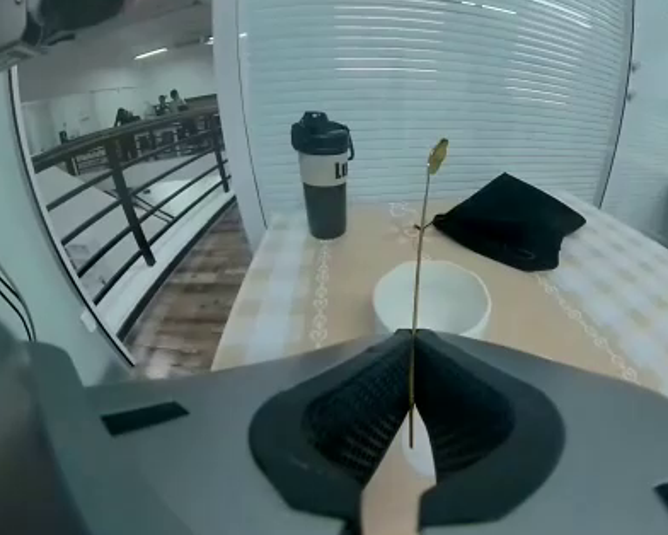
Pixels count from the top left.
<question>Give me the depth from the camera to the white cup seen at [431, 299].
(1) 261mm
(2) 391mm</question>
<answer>1</answer>
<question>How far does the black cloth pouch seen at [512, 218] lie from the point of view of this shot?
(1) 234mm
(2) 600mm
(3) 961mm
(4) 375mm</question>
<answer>4</answer>
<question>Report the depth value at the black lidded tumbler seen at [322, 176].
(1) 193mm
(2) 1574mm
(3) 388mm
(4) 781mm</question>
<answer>3</answer>
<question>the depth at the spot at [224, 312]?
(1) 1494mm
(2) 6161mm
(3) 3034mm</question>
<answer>1</answer>
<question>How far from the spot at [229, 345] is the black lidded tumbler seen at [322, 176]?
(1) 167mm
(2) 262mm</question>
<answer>2</answer>
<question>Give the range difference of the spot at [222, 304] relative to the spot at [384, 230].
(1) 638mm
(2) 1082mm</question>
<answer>2</answer>
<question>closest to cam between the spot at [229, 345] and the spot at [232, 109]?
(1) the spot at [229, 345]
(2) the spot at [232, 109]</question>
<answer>1</answer>
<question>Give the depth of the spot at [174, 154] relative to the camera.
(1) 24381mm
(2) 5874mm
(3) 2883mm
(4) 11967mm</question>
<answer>3</answer>
